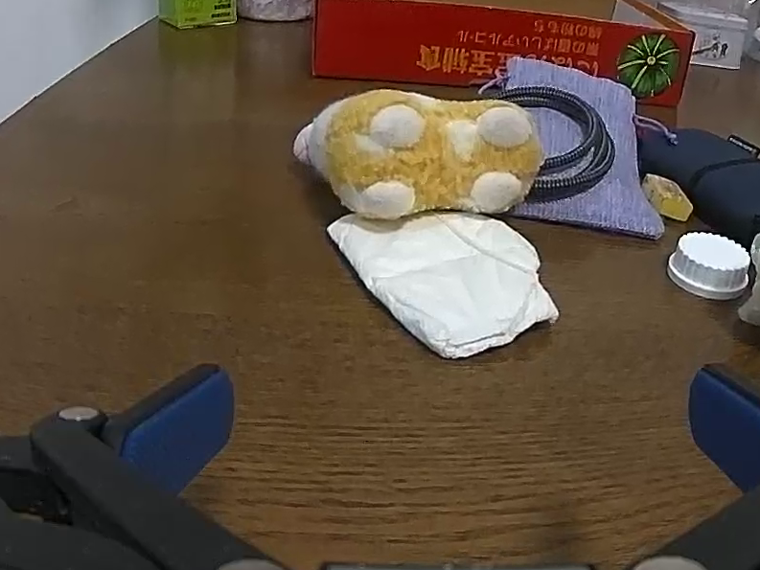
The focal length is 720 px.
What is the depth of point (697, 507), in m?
0.205
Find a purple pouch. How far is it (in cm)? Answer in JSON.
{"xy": [617, 206], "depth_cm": 37.9}
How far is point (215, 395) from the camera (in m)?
0.127
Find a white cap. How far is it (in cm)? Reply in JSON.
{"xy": [707, 266], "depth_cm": 32.5}
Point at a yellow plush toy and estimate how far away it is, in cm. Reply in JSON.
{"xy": [394, 154], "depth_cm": 31.4}
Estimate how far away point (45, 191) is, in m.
0.352
